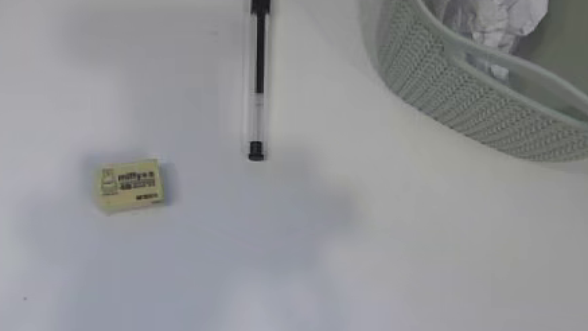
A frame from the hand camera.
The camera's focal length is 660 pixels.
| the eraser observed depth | 0.33 m. |
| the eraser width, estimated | 0.02 m. |
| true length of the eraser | 0.03 m. |
